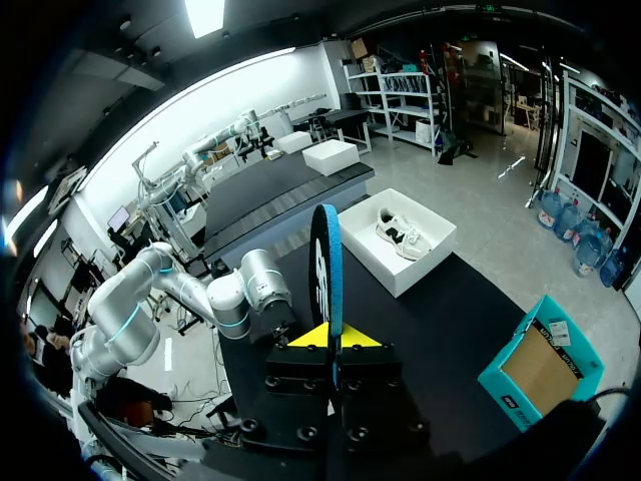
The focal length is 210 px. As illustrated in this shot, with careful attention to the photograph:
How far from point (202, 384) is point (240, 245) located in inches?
52.26

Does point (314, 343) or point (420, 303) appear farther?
point (420, 303)

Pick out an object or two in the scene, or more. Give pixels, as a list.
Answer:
- insole (326, 266)
- teal box (541, 366)

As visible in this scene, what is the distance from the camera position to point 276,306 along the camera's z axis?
42.2cm

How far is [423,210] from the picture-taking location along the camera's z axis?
0.763 metres

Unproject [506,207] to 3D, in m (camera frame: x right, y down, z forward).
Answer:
(1.999, -0.455, 1.836)

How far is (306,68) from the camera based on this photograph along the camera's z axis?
3.366m

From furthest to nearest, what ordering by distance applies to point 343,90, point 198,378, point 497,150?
point 343,90 → point 497,150 → point 198,378

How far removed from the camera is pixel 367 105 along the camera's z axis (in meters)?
3.966

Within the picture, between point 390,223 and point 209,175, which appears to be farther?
point 209,175

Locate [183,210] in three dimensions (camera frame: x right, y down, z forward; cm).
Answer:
(-191.0, -45.0, 211.9)

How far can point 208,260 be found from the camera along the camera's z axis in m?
1.159

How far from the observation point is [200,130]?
10.288 ft

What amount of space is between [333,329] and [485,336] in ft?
2.159

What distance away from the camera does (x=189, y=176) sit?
1132 mm

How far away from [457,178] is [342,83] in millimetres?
3438

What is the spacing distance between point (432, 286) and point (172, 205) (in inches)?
128.91

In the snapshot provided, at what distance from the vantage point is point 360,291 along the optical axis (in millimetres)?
742
